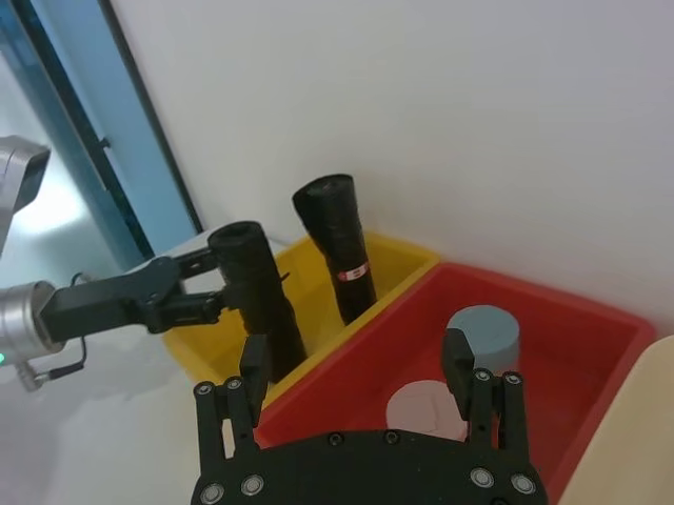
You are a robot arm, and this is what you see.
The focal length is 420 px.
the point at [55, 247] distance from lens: 56.2 inches.
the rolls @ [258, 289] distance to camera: 13.6 inches.
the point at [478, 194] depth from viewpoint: 14.7 inches.
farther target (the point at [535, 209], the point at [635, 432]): The point at [535, 209].
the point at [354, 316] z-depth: 17.3 inches.
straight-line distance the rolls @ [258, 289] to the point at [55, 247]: 55.9 inches.
